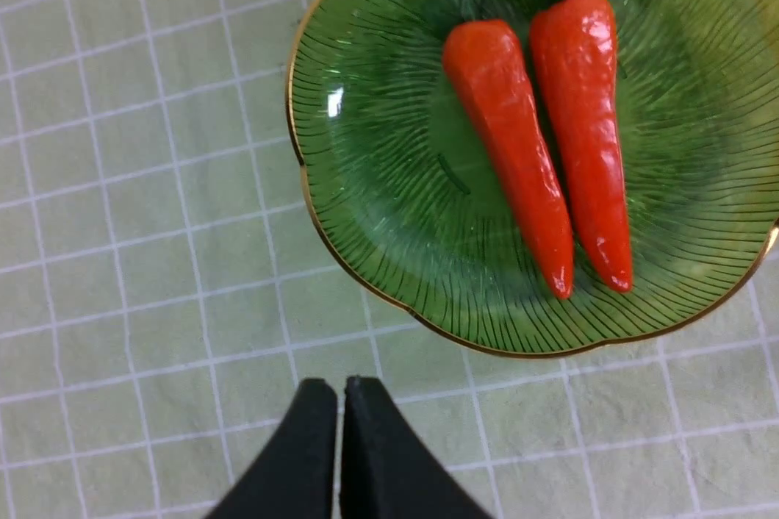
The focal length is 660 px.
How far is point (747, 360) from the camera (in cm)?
33.1
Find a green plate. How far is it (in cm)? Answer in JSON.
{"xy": [380, 173], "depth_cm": 36.5}
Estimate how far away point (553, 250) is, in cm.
33.0
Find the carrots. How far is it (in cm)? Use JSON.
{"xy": [512, 151], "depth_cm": 32.7}
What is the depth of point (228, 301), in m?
0.384
